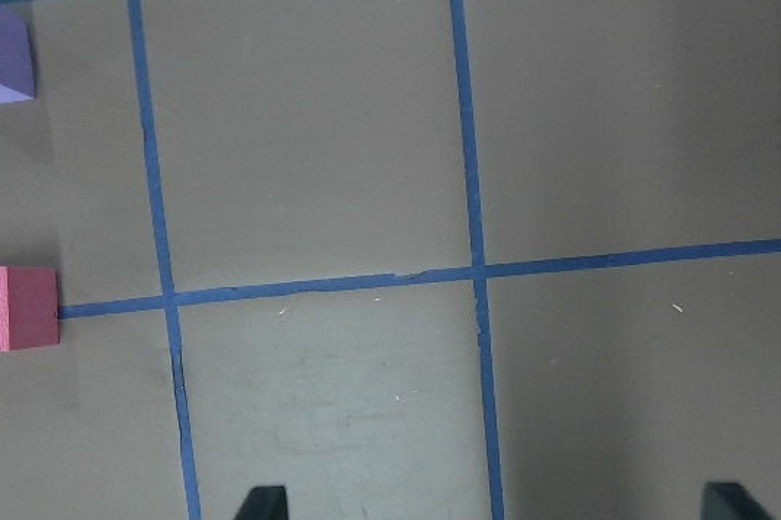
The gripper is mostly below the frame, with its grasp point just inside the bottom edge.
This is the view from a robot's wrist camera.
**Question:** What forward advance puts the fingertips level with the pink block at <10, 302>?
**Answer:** 31.4 cm.

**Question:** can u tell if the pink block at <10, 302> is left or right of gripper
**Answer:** Left.

